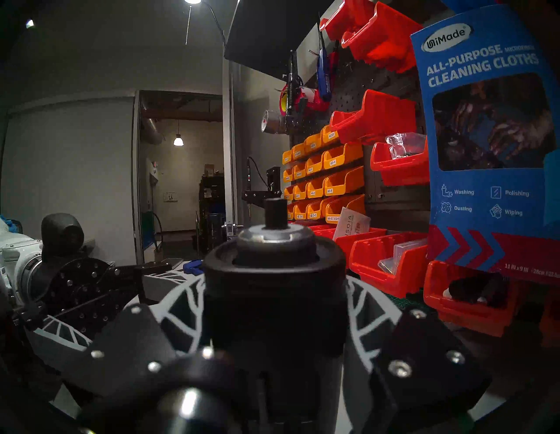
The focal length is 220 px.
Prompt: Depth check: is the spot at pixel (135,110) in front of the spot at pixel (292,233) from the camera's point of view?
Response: No

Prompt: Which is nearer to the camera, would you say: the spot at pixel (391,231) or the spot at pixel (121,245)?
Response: The spot at pixel (391,231)

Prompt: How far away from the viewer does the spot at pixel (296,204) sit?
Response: 81 centimeters

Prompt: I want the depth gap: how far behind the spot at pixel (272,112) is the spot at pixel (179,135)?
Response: 385 centimeters

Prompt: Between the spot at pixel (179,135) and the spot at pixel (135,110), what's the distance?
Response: 284 centimeters

